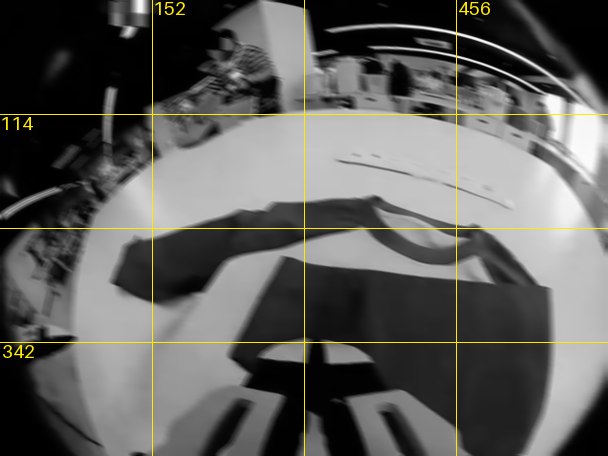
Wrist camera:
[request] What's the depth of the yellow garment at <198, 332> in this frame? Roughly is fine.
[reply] 13 centimetres.
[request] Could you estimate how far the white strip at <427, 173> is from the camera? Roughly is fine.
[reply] 26 centimetres.
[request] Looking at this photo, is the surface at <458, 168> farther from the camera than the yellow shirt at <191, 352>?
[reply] Yep.
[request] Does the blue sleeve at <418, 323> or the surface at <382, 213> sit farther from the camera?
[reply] The surface at <382, 213>.
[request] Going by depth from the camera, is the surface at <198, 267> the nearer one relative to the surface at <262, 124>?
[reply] Yep.
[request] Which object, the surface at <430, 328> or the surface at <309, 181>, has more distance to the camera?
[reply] The surface at <309, 181>.
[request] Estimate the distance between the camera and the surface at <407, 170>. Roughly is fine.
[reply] 27 centimetres.
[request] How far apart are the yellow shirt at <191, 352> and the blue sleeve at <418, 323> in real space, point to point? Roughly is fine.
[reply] 16 centimetres.
